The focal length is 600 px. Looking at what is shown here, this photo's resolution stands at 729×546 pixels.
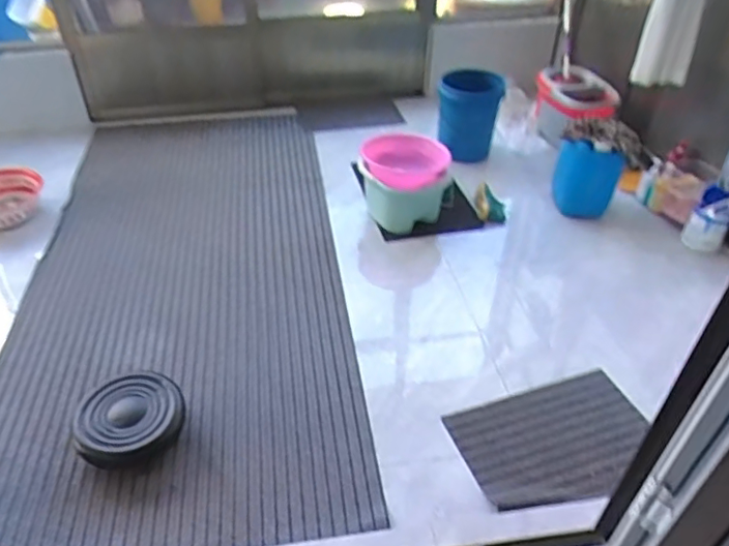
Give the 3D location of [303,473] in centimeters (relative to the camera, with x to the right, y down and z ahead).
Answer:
(-17.1, 55.9, 165.6)

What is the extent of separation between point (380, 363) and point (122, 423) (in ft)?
2.66

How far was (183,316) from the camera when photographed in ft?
6.93

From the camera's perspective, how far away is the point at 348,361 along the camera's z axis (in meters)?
2.03

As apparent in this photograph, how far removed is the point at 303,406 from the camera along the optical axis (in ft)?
6.09

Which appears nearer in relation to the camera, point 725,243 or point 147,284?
point 147,284

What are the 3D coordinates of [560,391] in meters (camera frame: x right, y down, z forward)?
(0.627, 0.381, 1.958)

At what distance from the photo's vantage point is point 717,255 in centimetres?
259.3

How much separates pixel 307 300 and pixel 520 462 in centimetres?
94.6

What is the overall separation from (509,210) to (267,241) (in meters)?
1.15

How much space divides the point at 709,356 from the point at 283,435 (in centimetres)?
112.9

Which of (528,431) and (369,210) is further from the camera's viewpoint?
(369,210)

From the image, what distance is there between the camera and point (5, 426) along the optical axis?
1732mm

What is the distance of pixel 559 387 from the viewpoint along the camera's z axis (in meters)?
1.97

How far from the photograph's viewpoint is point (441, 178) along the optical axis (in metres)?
2.70

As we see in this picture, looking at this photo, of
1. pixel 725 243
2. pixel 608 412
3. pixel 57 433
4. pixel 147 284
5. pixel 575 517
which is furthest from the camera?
pixel 725 243

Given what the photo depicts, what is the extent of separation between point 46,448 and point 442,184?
6.137 ft

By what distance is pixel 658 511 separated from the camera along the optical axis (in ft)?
4.21

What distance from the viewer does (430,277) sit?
2538mm

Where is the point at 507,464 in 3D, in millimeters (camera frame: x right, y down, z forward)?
(403, 543, 1714)

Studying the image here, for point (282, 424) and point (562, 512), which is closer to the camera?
point (562, 512)

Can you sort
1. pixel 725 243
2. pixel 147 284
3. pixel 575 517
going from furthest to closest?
pixel 725 243
pixel 147 284
pixel 575 517

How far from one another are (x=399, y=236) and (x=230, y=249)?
2.435 feet
